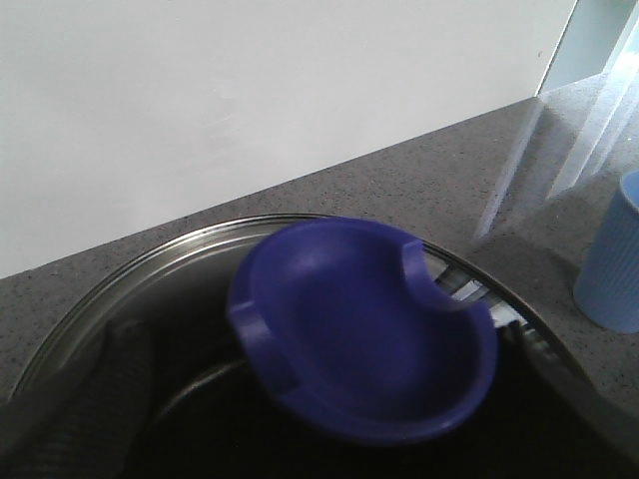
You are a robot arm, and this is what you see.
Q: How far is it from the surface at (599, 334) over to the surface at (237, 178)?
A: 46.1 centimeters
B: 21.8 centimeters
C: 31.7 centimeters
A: C: 31.7 centimeters
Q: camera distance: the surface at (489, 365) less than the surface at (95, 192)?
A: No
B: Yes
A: B: Yes
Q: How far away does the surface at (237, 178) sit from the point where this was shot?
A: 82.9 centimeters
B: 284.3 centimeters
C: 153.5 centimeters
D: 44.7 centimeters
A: D: 44.7 centimeters
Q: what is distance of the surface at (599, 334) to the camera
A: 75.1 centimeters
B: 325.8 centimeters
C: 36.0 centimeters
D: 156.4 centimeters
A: C: 36.0 centimeters
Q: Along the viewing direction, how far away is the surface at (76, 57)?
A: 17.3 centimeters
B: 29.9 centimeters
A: B: 29.9 centimeters
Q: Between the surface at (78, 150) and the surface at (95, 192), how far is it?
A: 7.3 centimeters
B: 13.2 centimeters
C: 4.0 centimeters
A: C: 4.0 centimeters
